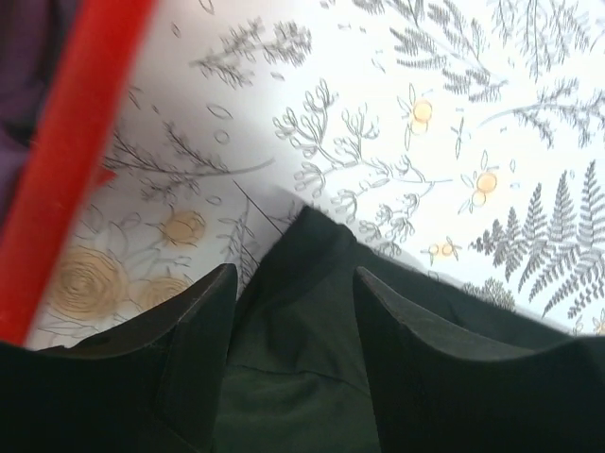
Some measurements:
Question: camera distance: pixel [38, 159] less than pixel [566, 157]?
Answer: yes

Question: Which object has the greater depth, pixel [346, 303] or pixel [449, 338]? Use a full sentence.
Answer: Of pixel [346, 303] and pixel [449, 338], the one sitting further away is pixel [346, 303].

Question: Looking at this photo, what's the depth of pixel [563, 113]? Roughly is fine. Use a full sentence.
Answer: From the viewpoint of this photo, pixel [563, 113] is 8 inches away.

Question: Measure how far pixel [246, 327] and pixel [449, 338] are from each other. Roughly is fine. Use a full sentence.
Answer: The distance of pixel [246, 327] from pixel [449, 338] is about 5 inches.

Question: Quick one: depth of pixel [373, 188]? Roughly is fine. Use a full sentence.
Answer: The distance from the camera to pixel [373, 188] comes out to 8 inches.

